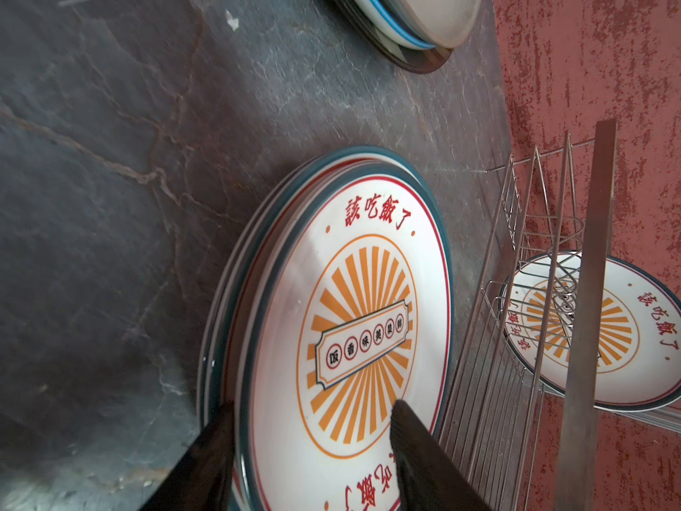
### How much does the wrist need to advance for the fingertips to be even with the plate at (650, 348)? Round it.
Around 0.17 metres to go.

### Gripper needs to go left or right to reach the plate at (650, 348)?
Right for the plate at (650, 348).

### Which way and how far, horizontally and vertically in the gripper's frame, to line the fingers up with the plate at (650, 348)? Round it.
Go 0.37 metres right and 0.14 metres down.

